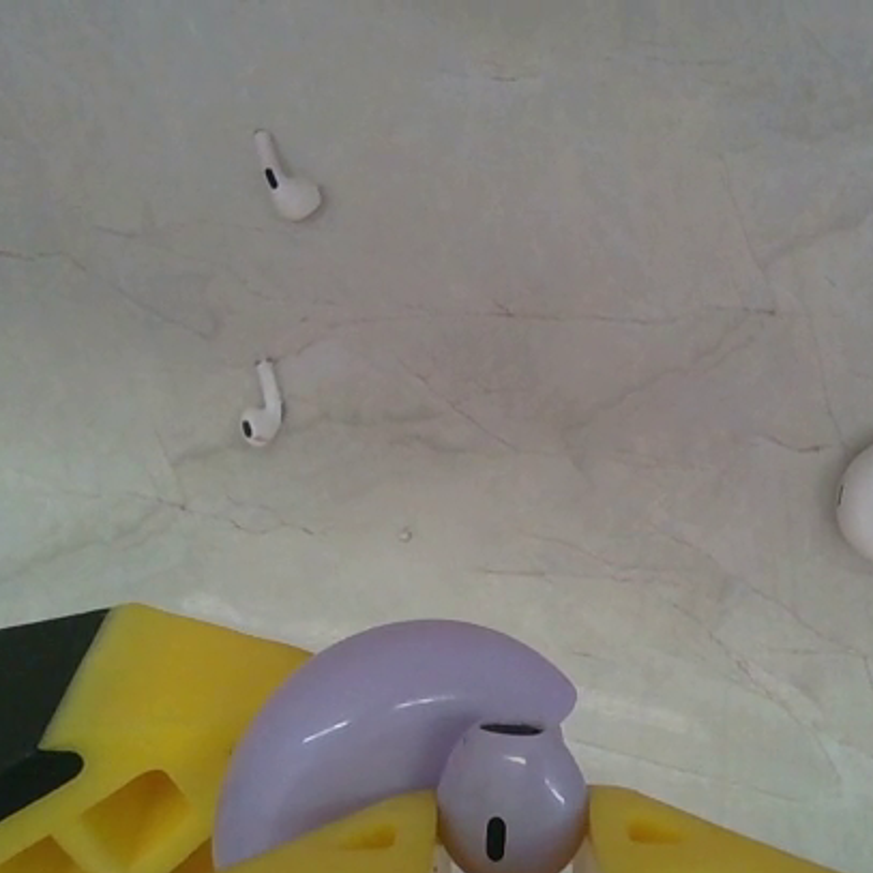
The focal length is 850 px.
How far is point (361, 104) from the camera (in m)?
0.30
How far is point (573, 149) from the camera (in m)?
0.30
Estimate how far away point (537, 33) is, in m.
0.29
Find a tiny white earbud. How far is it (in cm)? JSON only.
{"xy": [294, 194], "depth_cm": 29.4}
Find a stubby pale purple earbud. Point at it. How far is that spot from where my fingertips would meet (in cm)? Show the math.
Where the fingertips would meet: at (509, 835), depth ≈ 9.3 cm
Stubby pale purple earbud: at (513, 788), depth ≈ 8.4 cm
Forward = object depth - fingertip depth = 8.4 - 9.3 = -0.9 cm
Right of the fingertips ≈ 0.0 cm
Down from the fingertips ≈ -0.8 cm
Total distance = √(forward² + right² + down²) = √((-0.9)² + 0.0² + (-0.8)²) = 1.2 cm
